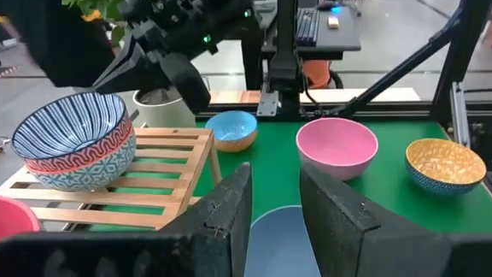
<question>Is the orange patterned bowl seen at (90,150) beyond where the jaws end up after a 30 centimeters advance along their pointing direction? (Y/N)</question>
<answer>N</answer>
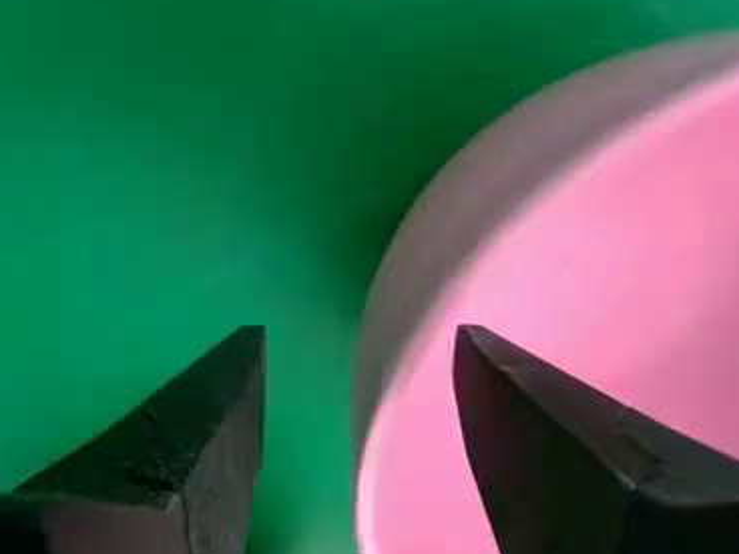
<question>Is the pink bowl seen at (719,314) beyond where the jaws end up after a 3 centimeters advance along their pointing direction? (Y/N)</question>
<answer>Y</answer>
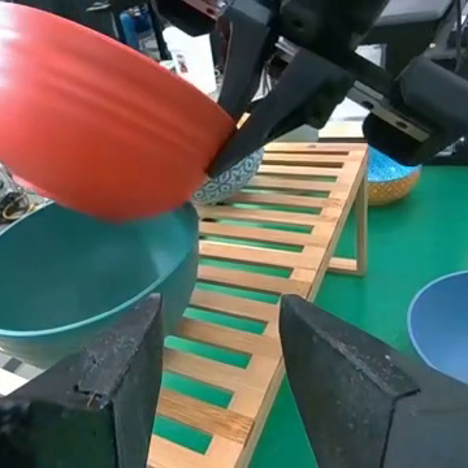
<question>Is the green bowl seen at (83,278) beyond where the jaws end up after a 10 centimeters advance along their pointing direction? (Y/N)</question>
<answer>Y</answer>
